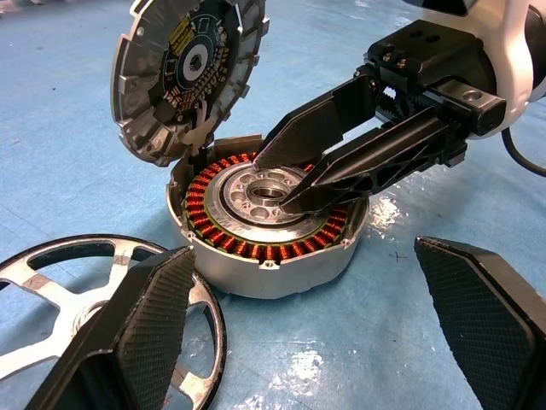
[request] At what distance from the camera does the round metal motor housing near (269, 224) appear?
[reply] 14.7 centimeters
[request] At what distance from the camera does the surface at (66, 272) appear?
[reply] 14.8 centimeters
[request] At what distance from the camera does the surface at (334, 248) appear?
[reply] 13.2 centimeters
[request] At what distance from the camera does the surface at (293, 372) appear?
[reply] 13.1 centimeters
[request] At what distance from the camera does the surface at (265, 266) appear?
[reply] 12.6 centimeters
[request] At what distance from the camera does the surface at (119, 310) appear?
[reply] 6.7 centimeters
